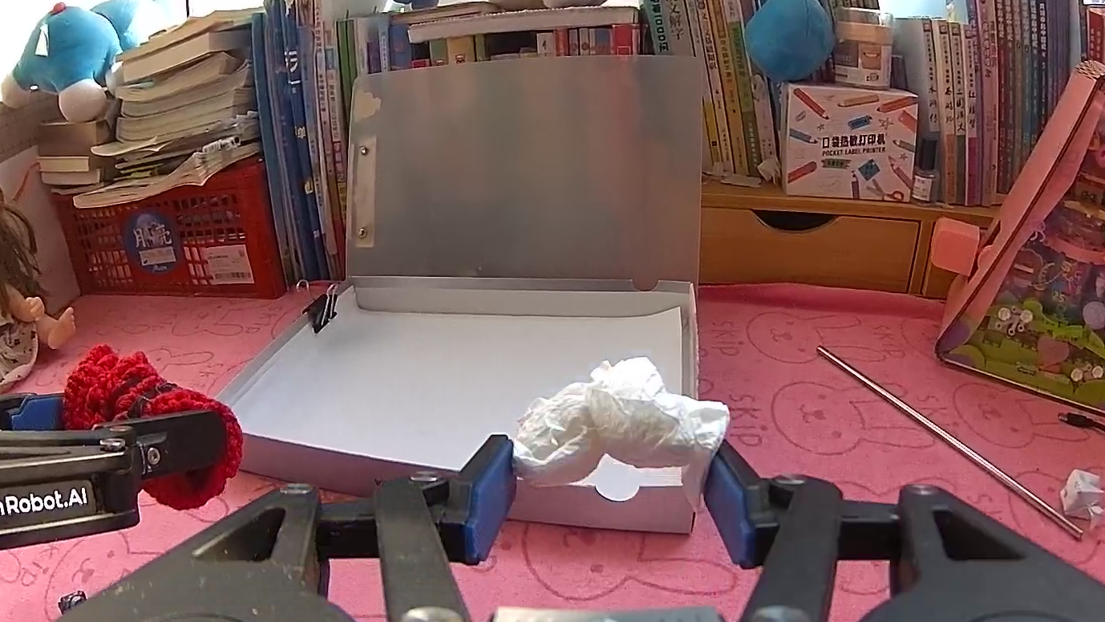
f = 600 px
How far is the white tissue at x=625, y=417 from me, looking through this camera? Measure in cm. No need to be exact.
13 cm
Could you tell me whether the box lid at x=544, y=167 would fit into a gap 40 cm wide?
yes
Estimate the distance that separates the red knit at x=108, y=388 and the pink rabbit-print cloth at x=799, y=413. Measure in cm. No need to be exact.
37 cm
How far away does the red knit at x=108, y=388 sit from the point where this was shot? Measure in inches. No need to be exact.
6 in
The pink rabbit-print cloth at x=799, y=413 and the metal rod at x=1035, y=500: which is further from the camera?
the pink rabbit-print cloth
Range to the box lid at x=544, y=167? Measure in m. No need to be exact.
0.49 m
